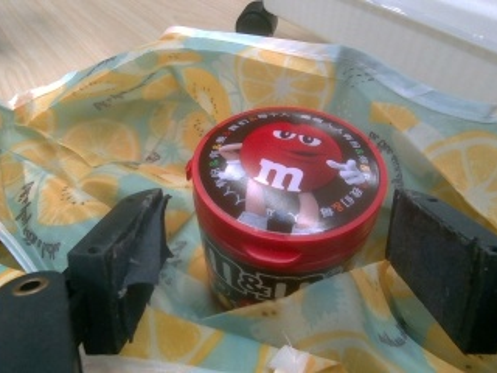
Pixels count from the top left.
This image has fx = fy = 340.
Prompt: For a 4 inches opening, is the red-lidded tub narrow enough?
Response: Yep.

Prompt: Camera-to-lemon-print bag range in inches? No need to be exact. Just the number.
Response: 5

